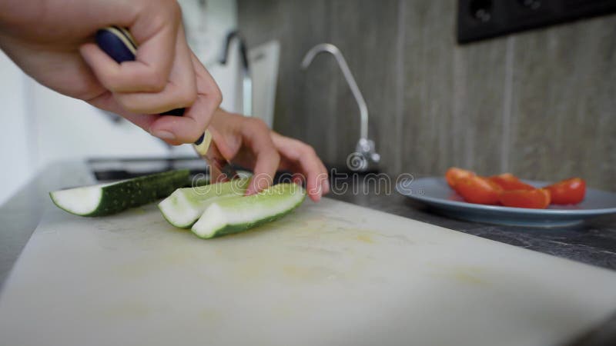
(1) Estimate depth: the cucumber at x=118, y=194. (in centimeters) Use a full sentence.
Solution: From the viewpoint of this photo, the cucumber at x=118, y=194 is 42.4cm away.
(2) Need depth of the knife at x=127, y=52 from the camera. (in centimeters) Use a full sentence.
Solution: Relative to the camera, the knife at x=127, y=52 sits at a depth of 31.2cm.
(3) Compute the depth of the tomato slice at x=526, y=198 in camera coordinates. (in centimeters) Use a full sentence.
Solution: From the look of it, the tomato slice at x=526, y=198 is 40.8cm from the camera.
